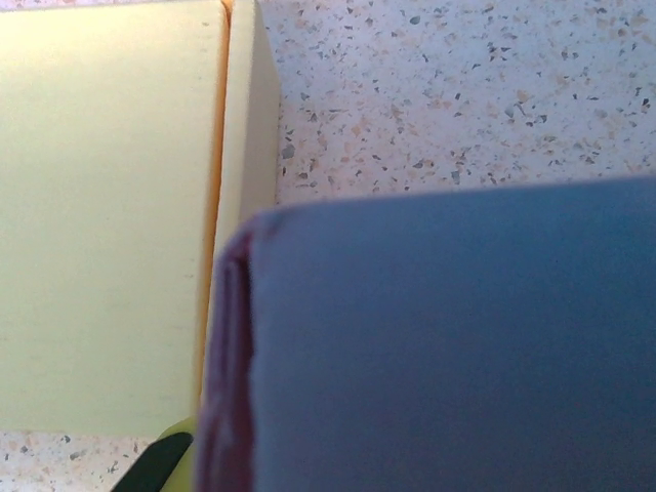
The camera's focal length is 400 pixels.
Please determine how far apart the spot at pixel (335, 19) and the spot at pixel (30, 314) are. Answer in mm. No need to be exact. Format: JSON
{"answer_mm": 127}

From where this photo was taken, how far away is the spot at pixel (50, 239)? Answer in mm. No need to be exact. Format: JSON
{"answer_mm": 89}

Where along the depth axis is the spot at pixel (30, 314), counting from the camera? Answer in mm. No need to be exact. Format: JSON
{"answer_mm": 87}

